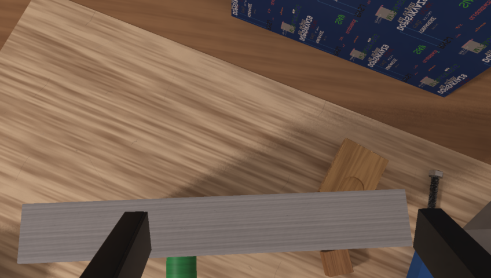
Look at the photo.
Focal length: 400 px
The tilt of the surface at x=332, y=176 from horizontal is 0 deg.
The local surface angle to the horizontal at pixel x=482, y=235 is 90 deg.
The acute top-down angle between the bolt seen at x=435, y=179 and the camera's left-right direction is 76 deg.
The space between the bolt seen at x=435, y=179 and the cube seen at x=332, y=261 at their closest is 8.6cm.
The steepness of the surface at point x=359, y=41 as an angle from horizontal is 90 deg.
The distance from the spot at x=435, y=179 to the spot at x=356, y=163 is 8.0cm.
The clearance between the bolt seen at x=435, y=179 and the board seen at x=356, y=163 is 4.3cm.
